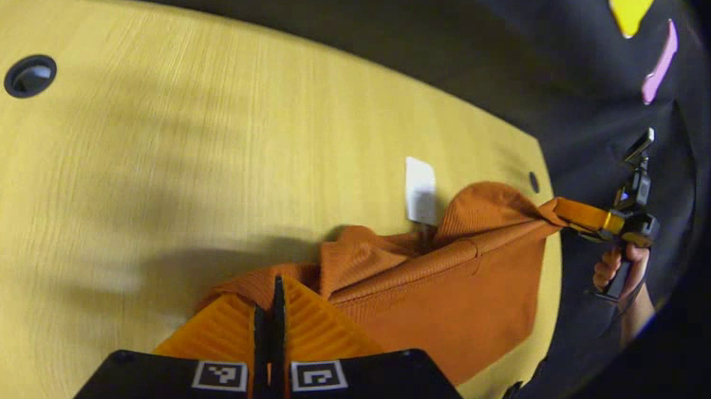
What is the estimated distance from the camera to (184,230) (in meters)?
0.19

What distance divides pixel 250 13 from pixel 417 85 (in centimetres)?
26.8

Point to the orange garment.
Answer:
[458,291]

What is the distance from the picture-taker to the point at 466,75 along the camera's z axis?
1.407 feet

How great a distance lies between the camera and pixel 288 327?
103mm

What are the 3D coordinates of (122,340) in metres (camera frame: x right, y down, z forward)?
(-0.141, 0.119, 0.139)

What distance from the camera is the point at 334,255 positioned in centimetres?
20.9

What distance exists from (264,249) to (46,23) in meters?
0.36

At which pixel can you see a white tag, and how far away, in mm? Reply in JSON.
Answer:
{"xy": [420, 190], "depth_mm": 345}

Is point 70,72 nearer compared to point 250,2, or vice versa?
point 70,72

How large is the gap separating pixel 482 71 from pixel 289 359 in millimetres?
494

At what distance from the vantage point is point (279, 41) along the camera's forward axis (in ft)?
1.00

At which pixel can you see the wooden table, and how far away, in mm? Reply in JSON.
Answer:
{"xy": [97, 187], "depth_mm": 157}

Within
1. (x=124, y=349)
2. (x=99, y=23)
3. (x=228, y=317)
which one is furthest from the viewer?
(x=99, y=23)

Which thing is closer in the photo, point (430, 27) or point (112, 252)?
point (112, 252)

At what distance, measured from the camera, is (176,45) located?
0.23 m

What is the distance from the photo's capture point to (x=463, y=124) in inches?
18.29

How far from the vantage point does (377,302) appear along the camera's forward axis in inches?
9.32

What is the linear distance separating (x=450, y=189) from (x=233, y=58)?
314mm

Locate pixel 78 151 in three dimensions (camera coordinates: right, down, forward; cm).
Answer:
(-20.2, -3.3, 15.2)
